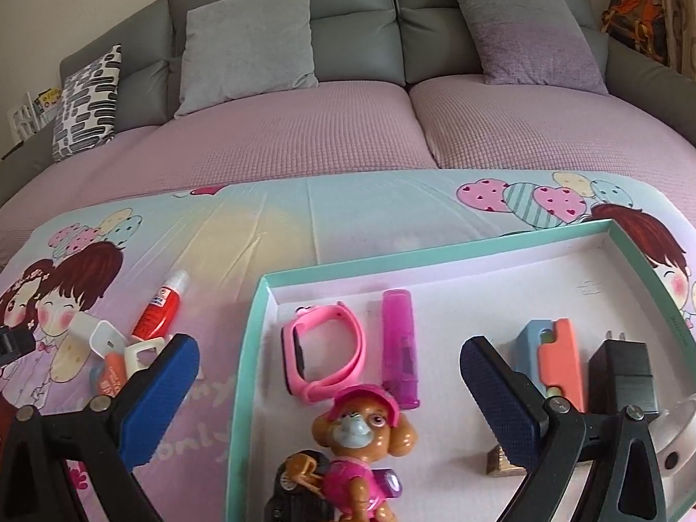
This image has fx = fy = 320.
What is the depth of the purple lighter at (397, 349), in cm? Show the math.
Physical span ≈ 1.9 cm
Edge pixels: (382, 350), (416, 348)
Span in pixels = √((416 − 382)² + (350 − 348)²) = 34 px
Depth = focal length × physical span ÷ span in pixels = 320 × 1.9 ÷ 34 = 17.9 cm
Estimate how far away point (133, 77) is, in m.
0.89
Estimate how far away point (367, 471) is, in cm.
10.5
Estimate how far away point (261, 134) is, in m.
0.51
